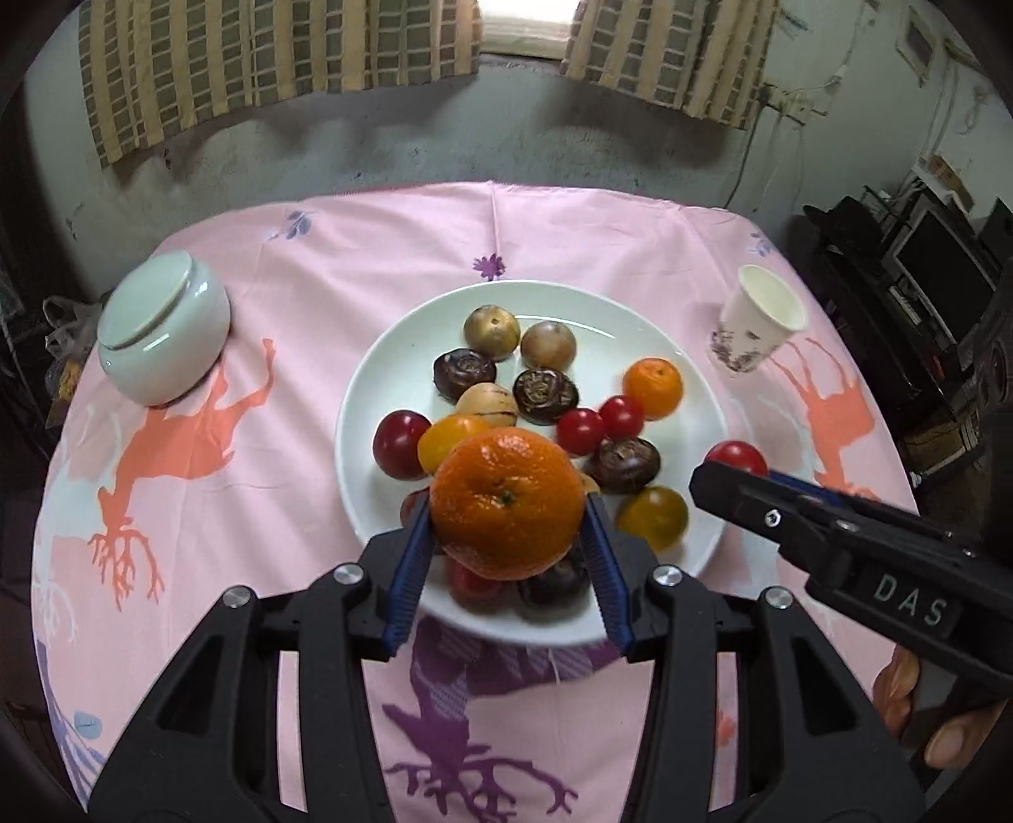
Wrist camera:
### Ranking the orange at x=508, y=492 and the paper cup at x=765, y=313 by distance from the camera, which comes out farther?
The paper cup.

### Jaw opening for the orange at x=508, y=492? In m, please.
0.043 m.

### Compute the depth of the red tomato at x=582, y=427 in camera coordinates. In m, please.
0.234 m.

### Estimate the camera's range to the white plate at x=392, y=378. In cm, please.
25.5 cm.

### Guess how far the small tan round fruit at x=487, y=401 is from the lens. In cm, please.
22.2 cm.

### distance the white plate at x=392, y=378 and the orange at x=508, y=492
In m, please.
0.178 m.

